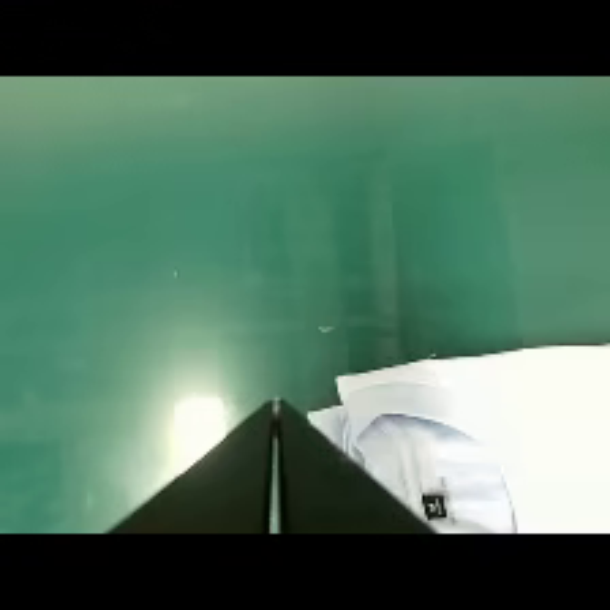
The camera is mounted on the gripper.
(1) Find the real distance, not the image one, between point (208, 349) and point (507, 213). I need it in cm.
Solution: ~23.4 cm
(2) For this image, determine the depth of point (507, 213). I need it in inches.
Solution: Somewhere near 18.5 in.
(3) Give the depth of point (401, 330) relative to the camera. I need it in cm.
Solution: About 45.3 cm.
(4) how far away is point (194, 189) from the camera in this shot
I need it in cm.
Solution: Maybe 47.9 cm.
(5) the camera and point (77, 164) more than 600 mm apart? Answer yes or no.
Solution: No.
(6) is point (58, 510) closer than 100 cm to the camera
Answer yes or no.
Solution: Yes.
